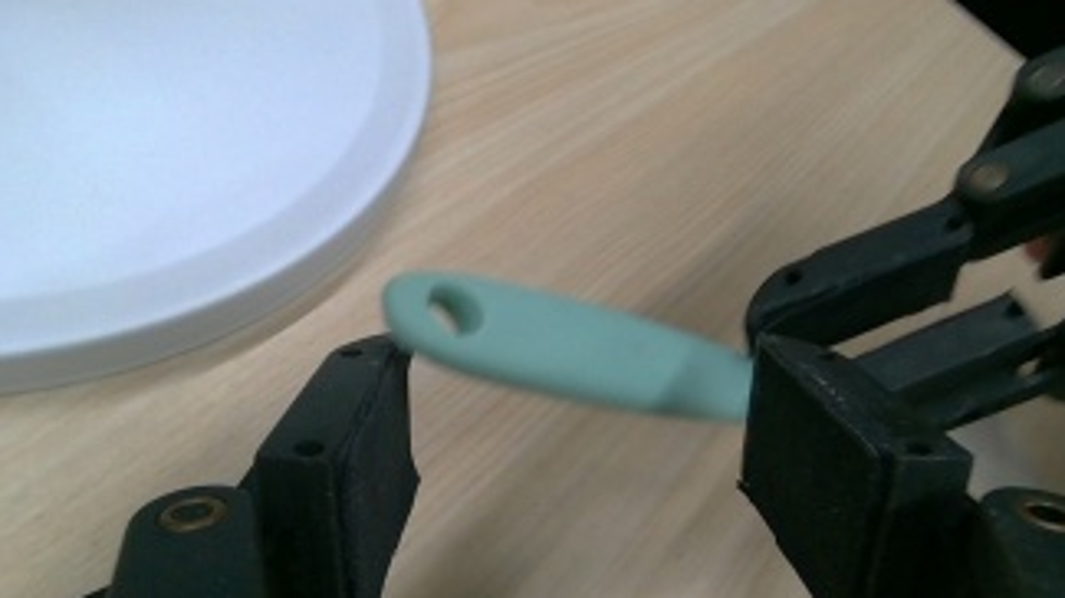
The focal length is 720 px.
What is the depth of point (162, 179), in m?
0.148
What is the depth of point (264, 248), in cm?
14.7
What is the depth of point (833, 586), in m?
0.079
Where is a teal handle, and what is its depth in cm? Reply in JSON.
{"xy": [557, 346], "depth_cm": 9.6}
